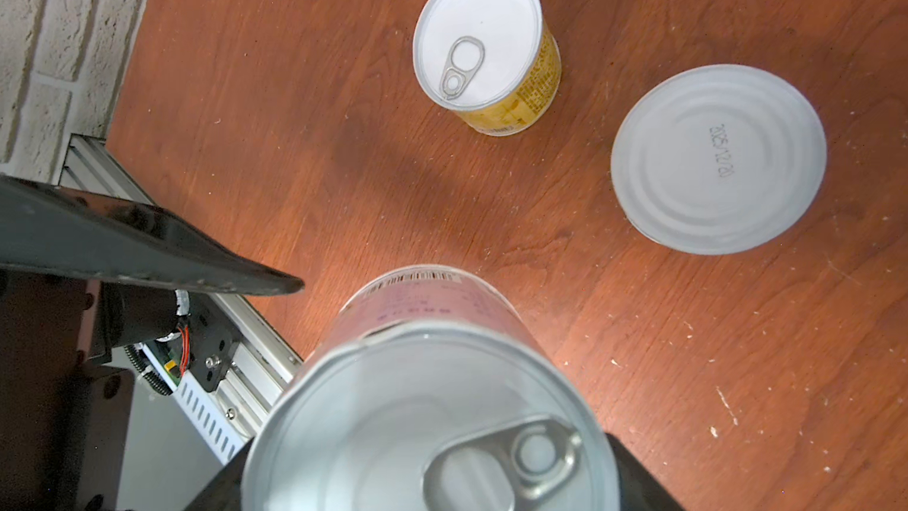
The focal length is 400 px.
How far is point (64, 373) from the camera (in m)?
0.135
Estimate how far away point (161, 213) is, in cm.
14.7
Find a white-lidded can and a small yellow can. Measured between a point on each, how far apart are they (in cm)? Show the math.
White-lidded can: pixel (430, 473), depth ≈ 7.8 cm
Small yellow can: pixel (486, 50), depth ≈ 21.8 cm
Gap in the image plane ≈ 13.9 cm
Depth gap = 21.8 - 7.8 = 14.0 cm
Straight-line distance = √(gap in the image plane² + depth gap²) = √(13.9² + 14.0²) = 19.7 cm
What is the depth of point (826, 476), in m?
0.197
